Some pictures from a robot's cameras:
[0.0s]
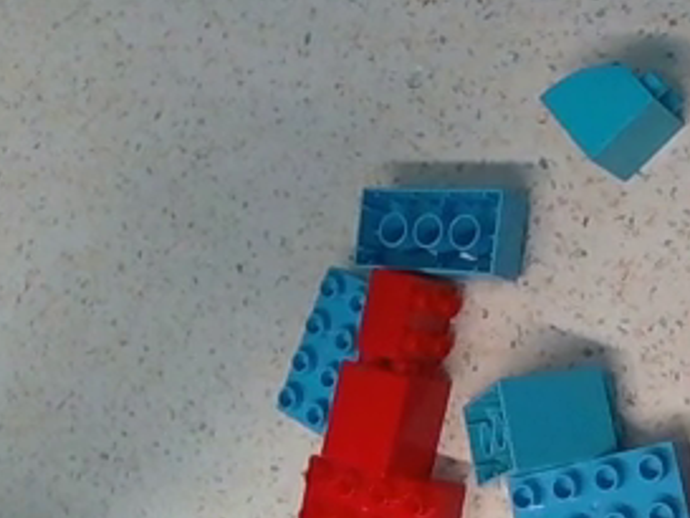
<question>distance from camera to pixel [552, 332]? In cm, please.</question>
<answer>~36.2 cm.</answer>
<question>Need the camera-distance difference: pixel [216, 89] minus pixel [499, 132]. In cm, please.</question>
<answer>~10.1 cm.</answer>
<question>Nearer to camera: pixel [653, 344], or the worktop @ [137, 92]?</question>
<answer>Pixel [653, 344].</answer>
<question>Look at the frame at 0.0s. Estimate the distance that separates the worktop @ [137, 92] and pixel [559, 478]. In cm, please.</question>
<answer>~30.6 cm.</answer>
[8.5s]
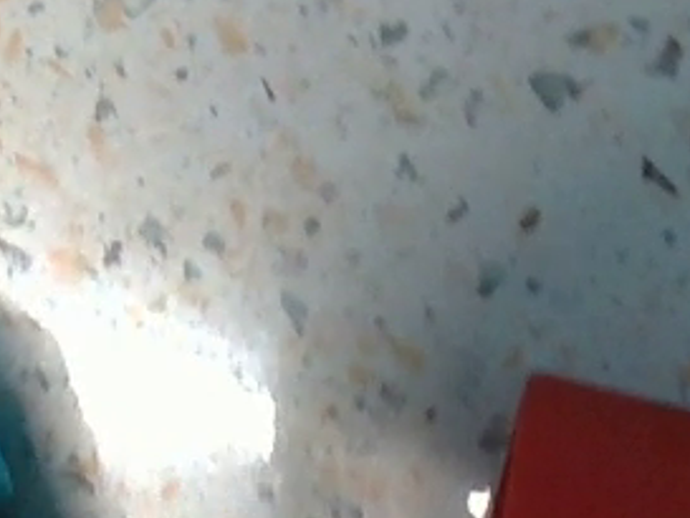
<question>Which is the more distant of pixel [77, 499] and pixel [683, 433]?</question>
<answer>Pixel [77, 499].</answer>
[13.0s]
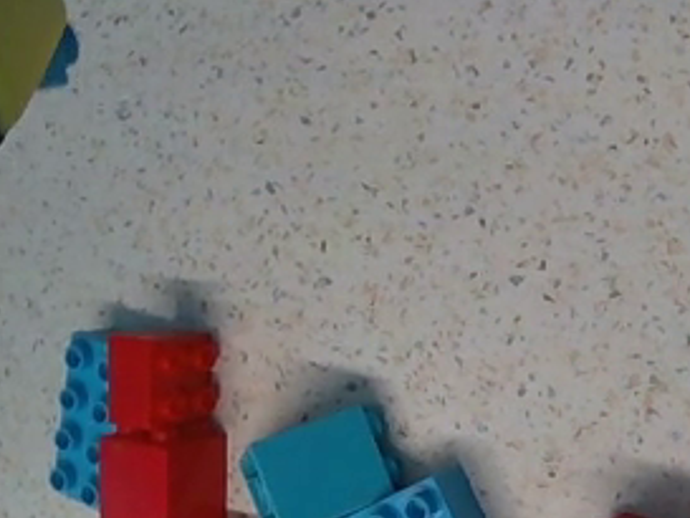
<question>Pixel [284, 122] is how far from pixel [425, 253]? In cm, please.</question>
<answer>~7.0 cm.</answer>
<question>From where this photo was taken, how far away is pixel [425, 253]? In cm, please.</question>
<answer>~32.2 cm.</answer>
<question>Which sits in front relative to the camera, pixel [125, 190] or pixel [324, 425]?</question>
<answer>Pixel [324, 425].</answer>
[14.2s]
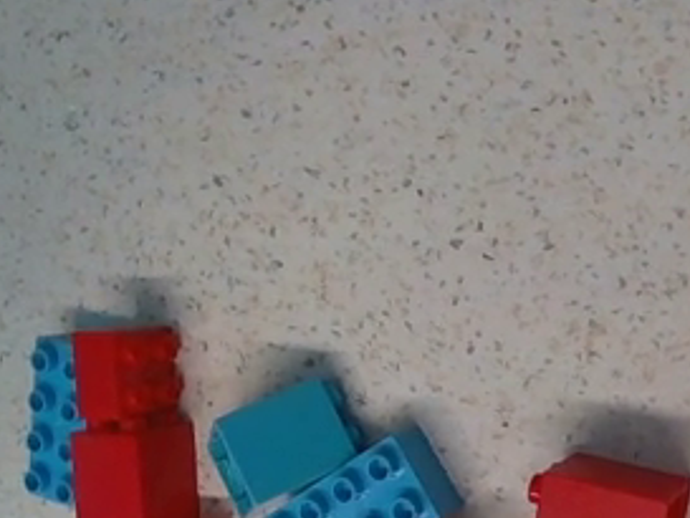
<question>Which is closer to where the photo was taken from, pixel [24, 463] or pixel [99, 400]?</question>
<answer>Pixel [99, 400].</answer>
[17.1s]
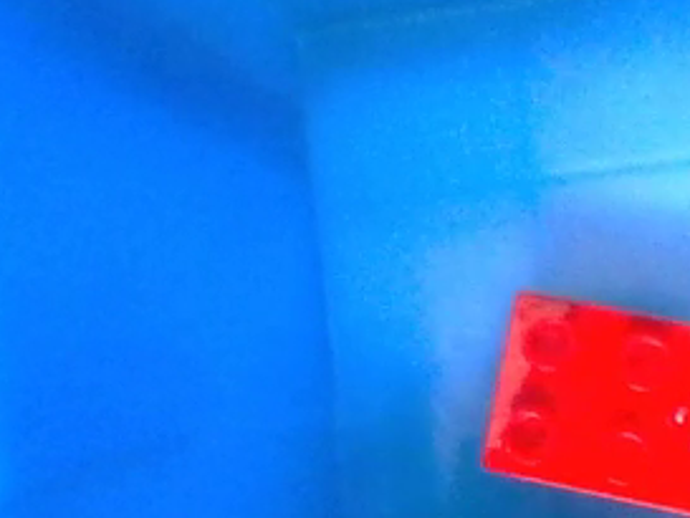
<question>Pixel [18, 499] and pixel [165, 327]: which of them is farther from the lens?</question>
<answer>Pixel [165, 327].</answer>
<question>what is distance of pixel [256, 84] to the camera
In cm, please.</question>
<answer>~17.4 cm.</answer>
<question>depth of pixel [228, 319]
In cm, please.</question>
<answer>~14.9 cm.</answer>
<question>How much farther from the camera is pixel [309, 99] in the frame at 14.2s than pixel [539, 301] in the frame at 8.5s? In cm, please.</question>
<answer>26.2 cm.</answer>
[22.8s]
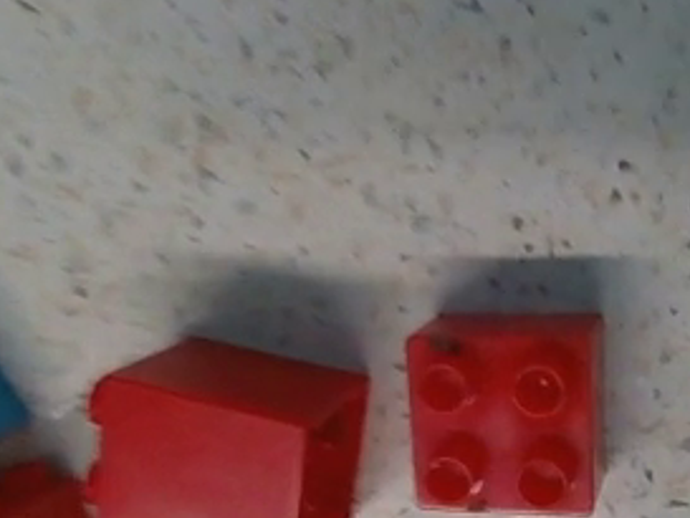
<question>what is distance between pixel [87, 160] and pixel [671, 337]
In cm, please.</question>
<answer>~11.7 cm.</answer>
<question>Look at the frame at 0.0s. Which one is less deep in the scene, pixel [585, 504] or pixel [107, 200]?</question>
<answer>Pixel [585, 504].</answer>
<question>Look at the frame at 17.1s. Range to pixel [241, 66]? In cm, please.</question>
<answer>~16.8 cm.</answer>
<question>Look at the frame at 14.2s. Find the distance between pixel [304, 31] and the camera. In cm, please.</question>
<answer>~35.5 cm.</answer>
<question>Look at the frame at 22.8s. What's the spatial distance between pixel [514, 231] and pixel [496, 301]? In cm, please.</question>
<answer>~1.3 cm.</answer>
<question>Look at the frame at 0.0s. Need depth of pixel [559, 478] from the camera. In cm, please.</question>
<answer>~32.6 cm.</answer>
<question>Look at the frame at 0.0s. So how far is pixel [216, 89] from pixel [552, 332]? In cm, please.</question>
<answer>~21.4 cm.</answer>
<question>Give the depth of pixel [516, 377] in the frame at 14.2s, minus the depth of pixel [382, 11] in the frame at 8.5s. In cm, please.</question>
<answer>22.6 cm.</answer>
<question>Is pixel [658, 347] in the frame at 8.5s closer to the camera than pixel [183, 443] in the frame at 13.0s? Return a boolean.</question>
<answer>True</answer>
